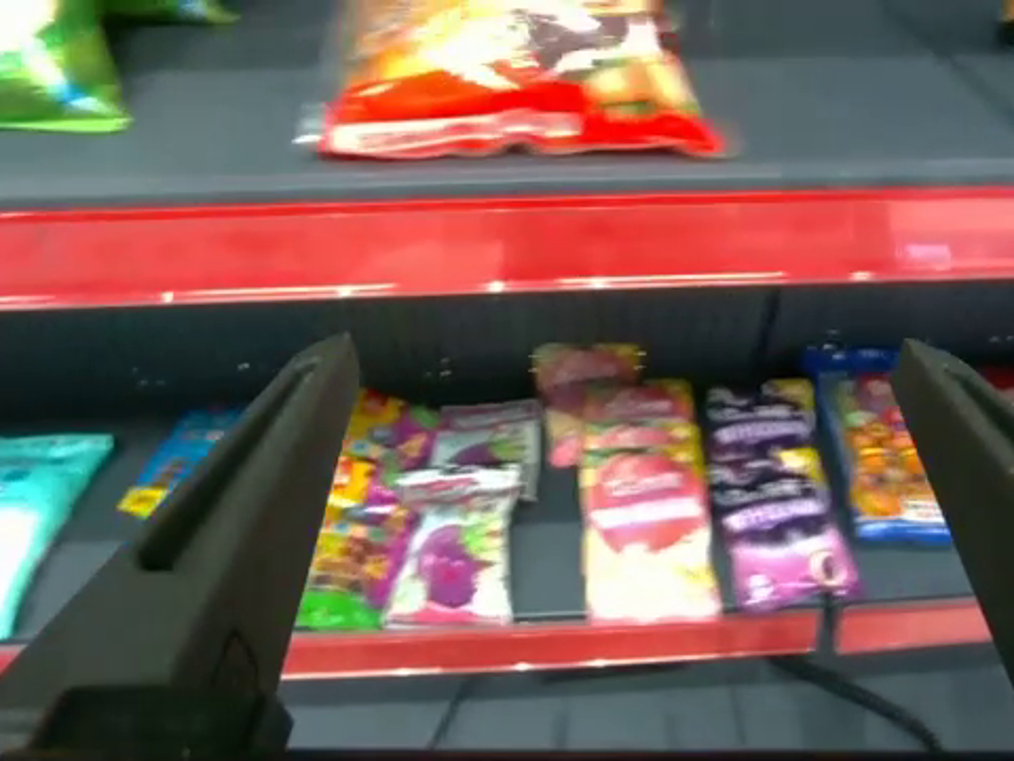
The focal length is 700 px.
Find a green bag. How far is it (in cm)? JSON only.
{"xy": [9, 66], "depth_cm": 31.8}
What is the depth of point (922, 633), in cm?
61.6
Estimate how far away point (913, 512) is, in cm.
63.0
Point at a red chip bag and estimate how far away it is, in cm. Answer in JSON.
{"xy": [482, 75], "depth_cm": 29.5}
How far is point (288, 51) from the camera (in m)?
0.402
